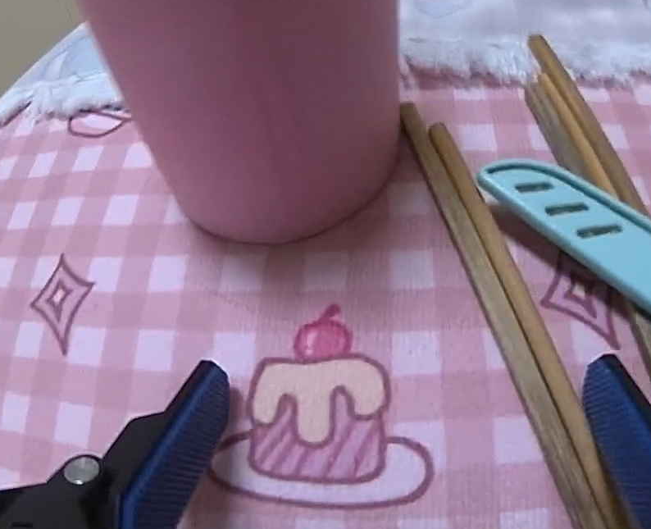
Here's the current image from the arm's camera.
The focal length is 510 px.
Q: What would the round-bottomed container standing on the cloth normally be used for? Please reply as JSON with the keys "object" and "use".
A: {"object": "pink cup-like container", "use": "holding drinks or small items"}
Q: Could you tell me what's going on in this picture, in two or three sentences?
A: A pink, cup-like container stands on a pink and white checked cloth decorated with a cake drawing and diamond shapes. To its right lie several slim wooden sticks and a light blue piece with slots in it. The two dark blue ridged fingertips of a gripper reach in from the bottom of the view.
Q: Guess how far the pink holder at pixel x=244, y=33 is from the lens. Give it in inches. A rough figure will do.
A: ~3 inches
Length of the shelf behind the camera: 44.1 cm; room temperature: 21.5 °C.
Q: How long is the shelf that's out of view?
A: The shelf is 44.1 cm long.
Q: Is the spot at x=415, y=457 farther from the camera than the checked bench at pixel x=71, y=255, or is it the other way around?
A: the checked bench at pixel x=71, y=255
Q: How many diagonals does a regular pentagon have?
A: Five diagonals
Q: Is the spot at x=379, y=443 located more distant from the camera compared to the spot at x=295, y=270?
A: no
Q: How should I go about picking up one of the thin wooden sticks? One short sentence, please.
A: Grip it gently across its narrow width near the middle so it stays balanced.
